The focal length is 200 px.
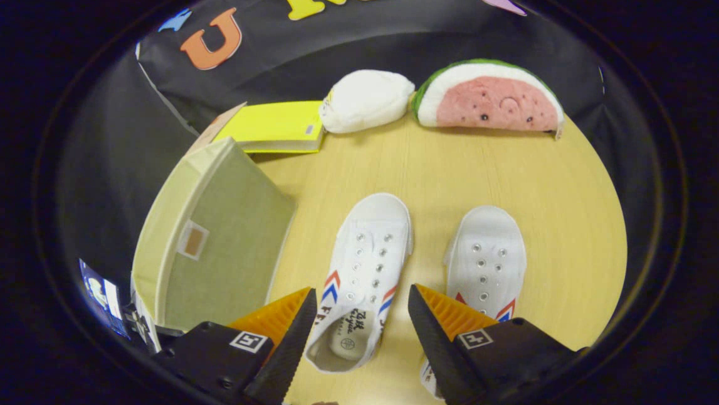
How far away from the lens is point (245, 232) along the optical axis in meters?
0.229

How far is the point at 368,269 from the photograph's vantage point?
0.613 ft

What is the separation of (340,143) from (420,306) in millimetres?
357

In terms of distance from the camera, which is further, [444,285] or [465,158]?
[465,158]

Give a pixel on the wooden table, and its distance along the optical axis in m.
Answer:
(456, 171), 0.274 m

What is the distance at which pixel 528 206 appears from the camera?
20.5 centimetres

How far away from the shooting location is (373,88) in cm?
29.8

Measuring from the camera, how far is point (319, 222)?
11.37 inches

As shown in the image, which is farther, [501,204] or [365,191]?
[365,191]

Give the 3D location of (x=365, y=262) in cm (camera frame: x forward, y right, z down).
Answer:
(19.2, 0.5, 6.8)

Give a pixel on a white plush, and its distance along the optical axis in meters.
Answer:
(365,100), 0.305 meters

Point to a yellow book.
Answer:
(274, 126)

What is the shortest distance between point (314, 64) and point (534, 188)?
2.088 feet

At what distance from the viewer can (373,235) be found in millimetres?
204

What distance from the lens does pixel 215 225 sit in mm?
186

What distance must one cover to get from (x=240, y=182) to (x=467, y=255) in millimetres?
273

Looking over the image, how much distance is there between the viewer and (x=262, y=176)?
10.15 inches

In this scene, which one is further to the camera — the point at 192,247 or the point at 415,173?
the point at 415,173

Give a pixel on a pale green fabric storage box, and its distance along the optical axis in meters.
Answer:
(218,240), 0.187 meters

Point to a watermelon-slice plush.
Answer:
(488, 97)

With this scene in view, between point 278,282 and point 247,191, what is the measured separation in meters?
0.150

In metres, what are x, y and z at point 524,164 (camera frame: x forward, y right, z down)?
(0.243, 0.271, -0.074)
